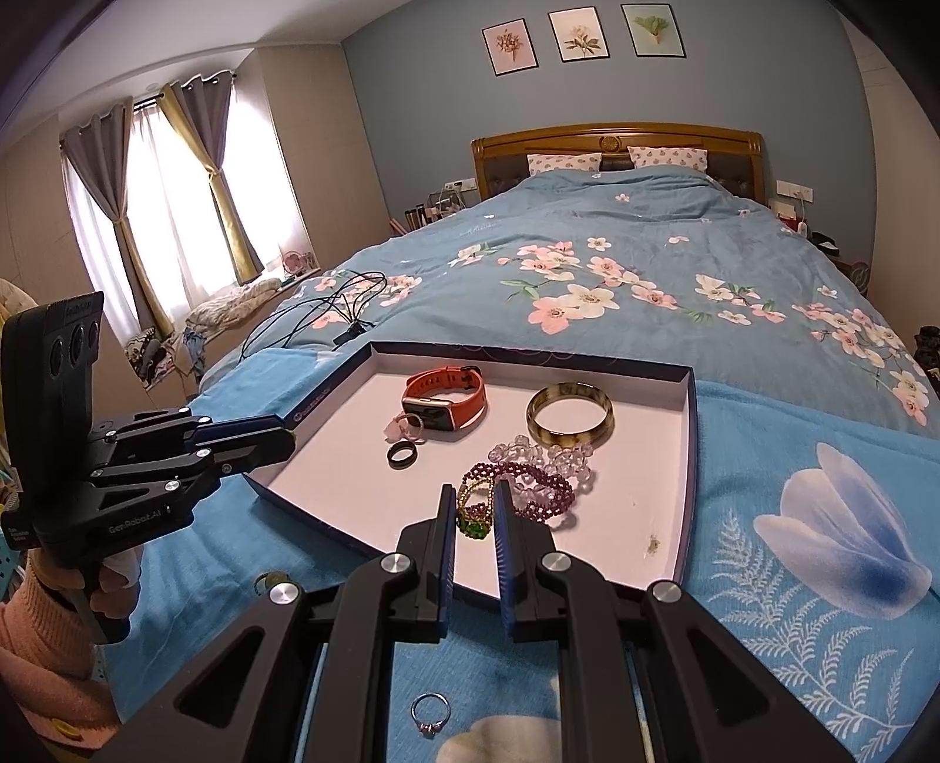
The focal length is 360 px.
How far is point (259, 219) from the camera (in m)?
2.02
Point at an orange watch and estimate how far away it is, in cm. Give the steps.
Location: (439, 414)
Edge pixels: (401, 401), (485, 397)
Size in the image = sqrt((485 - 401)^2 + (401 - 397)^2) = 84 px
True size ≈ 6.3 cm
Distance = focal length * true size / size in the image = 360 * 6.3 / 84 = 27.0 cm
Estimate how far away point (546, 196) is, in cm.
145.6
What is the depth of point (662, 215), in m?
1.12
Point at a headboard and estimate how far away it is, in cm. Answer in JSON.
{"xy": [735, 160], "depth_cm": 117.3}
